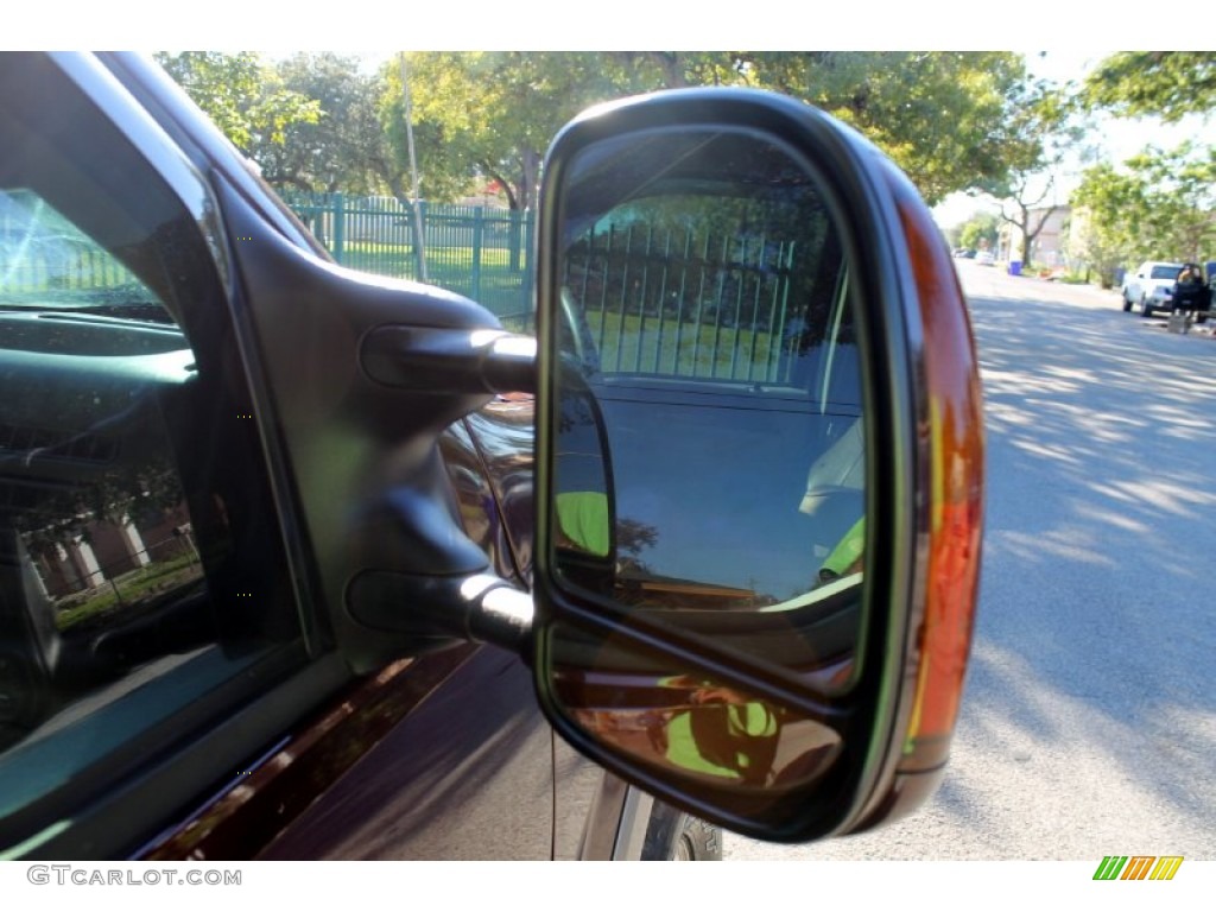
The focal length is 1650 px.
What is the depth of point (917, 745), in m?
0.742
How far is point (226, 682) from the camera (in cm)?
89.2
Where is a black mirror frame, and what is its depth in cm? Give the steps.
Pixel: (888, 477)
Endpoints: (766, 95), (809, 837)
Apparent size = √((809 - 766)² + (837 - 95)²) = 743 px
Physical size ≈ 33.5 cm
Depth = focal length × physical size / apparent size = 1650 × 33.5 / 743 = 74.4 cm
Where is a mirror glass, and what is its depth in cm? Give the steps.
Pixel: (709, 399)
Endpoints: (670, 132), (748, 652)
Apparent size = √((748 - 670)² + (652 - 132)²) = 526 px
Physical size ≈ 28.2 cm
Depth = focal length × physical size / apparent size = 1650 × 28.2 / 526 = 88.5 cm
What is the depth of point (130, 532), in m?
0.905
